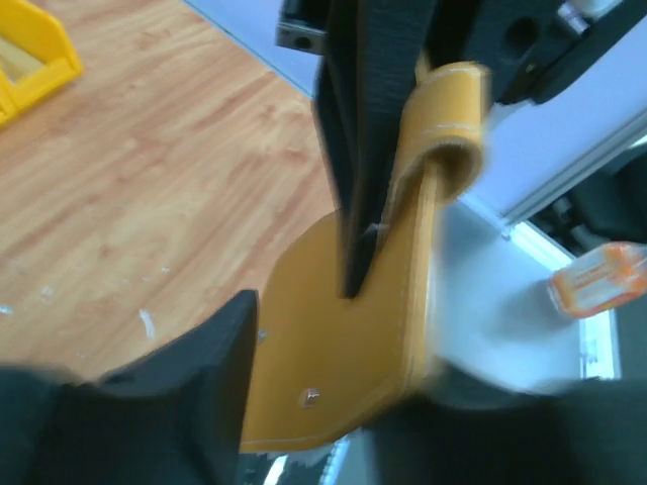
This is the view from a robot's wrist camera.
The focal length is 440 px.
Say which is nearer to the lens: the spot at <425, 29> or the spot at <282, 241>.
The spot at <425, 29>
how far away is the spot at <286, 271> from the camera in this shot
(Unit: centimeters)
20.6 cm
Please tell me the depth of the spot at <71, 148> as seen from the camera. (Unit: centimeters)
54.6 cm
